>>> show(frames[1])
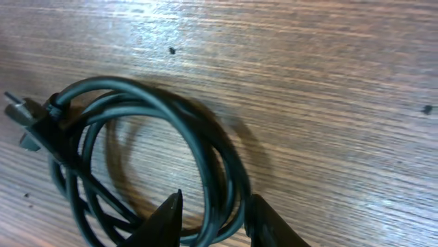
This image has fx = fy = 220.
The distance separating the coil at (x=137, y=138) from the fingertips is 5.7 centimeters.
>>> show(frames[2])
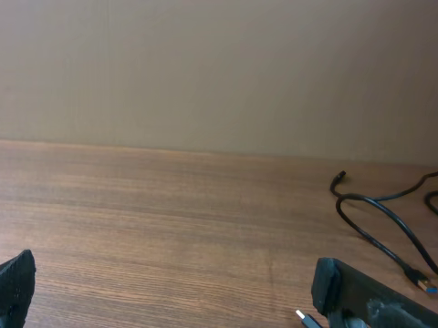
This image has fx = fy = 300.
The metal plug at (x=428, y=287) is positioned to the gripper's right.
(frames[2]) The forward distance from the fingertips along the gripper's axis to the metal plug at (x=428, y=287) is 15.8 centimeters.
